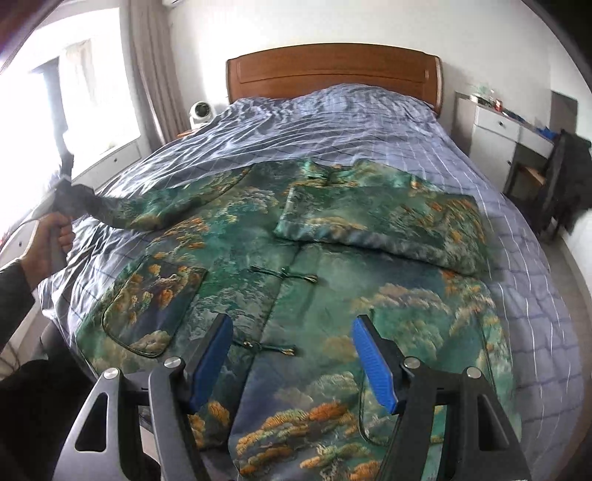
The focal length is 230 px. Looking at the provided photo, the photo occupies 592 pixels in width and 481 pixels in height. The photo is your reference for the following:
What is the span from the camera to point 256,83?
1532 millimetres

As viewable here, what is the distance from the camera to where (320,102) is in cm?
125.3

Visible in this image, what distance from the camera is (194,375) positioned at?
0.067 m

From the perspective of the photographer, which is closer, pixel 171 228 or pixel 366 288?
pixel 366 288

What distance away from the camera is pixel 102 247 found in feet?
1.346

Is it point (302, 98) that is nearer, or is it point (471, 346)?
point (471, 346)

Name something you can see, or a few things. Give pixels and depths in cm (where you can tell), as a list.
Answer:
- green jacket [296,266]: 27.6 cm
- white dresser [500,126]
- wooden headboard [333,70]: 130.8 cm
- small white fan [202,111]: 182.3 cm
- dark garment [570,178]

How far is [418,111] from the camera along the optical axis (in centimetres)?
99.7

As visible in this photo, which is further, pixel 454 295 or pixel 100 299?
pixel 100 299

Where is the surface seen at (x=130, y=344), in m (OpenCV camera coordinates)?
(-0.195, 0.107, 0.210)

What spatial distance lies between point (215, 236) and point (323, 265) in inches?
7.11

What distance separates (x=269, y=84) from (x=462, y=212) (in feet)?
6.223

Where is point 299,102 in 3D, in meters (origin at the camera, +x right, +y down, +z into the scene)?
(0.054, -1.097, 1.359)

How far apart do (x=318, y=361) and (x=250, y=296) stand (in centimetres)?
10.5

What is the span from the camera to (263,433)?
0.148 meters

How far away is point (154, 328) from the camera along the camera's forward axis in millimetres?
225

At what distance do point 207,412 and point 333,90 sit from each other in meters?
1.704

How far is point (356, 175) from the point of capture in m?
0.461
